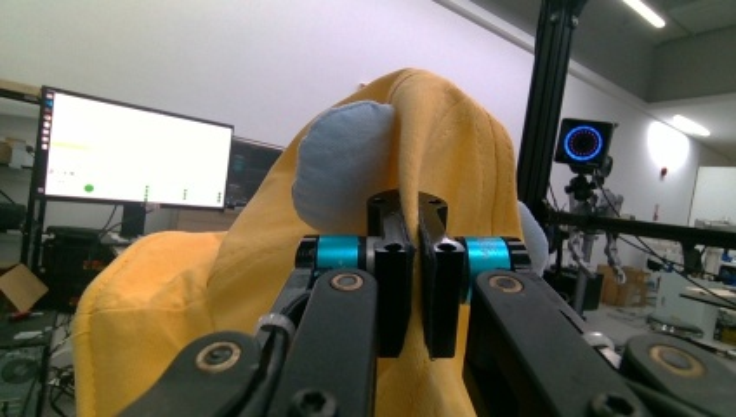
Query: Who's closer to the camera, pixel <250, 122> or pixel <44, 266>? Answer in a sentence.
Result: In the comparison between pixel <250, 122> and pixel <44, 266>, the closer to the camera is pixel <44, 266>.
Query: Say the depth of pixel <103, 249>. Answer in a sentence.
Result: Relative to the camera, pixel <103, 249> sits at a depth of 2.22 metres.
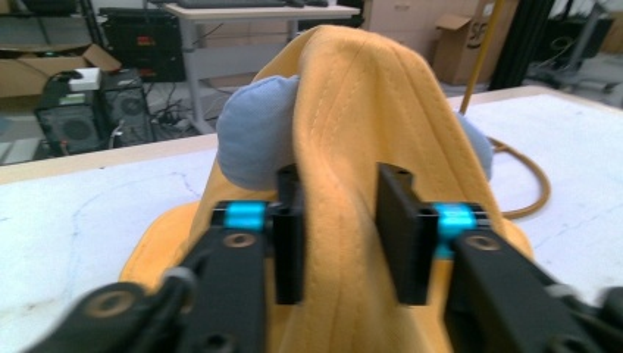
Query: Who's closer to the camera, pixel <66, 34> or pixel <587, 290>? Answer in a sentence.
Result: In the comparison between pixel <66, 34> and pixel <587, 290>, the closer to the camera is pixel <587, 290>.
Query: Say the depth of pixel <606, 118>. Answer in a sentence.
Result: Relative to the camera, pixel <606, 118> sits at a depth of 0.41 metres.
